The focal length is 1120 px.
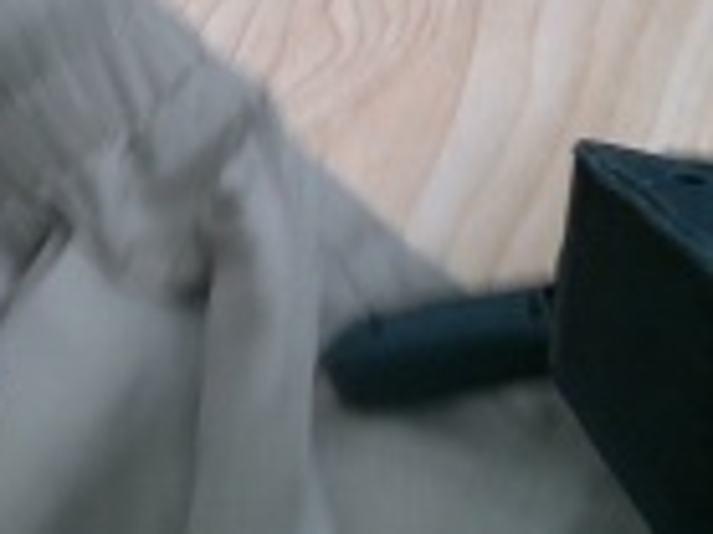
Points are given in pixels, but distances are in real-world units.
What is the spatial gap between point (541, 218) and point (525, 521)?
7.8 centimetres

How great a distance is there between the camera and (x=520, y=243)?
0.848ft

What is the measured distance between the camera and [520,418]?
0.723 feet

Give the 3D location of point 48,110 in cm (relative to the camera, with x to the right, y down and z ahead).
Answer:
(-6.1, -3.1, 21.3)

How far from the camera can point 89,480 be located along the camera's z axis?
7.56 inches

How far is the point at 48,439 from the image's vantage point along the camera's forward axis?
0.190 meters

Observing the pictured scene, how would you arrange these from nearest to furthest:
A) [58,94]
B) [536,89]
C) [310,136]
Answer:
1. [58,94]
2. [310,136]
3. [536,89]

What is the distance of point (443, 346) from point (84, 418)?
2.52 inches

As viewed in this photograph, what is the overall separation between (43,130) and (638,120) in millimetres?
160

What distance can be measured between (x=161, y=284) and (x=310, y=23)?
0.281 ft

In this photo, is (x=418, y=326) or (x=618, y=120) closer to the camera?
(x=418, y=326)

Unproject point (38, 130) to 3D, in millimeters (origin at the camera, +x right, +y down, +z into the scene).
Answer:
(-62, -26, 211)

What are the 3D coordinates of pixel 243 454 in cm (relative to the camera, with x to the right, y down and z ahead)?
(-2.0, 3.3, 20.0)

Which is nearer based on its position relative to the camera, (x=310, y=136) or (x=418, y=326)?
(x=418, y=326)

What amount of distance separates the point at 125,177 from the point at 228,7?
0.061 metres

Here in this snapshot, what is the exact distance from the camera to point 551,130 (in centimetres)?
28.3

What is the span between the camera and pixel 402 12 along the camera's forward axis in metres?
0.282

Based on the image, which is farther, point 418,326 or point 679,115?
point 679,115

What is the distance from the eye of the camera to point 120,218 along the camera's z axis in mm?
214

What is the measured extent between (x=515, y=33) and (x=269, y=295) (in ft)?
0.399

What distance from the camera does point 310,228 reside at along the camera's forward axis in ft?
0.753

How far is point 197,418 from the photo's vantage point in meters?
0.206

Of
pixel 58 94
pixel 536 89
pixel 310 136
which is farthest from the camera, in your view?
pixel 536 89
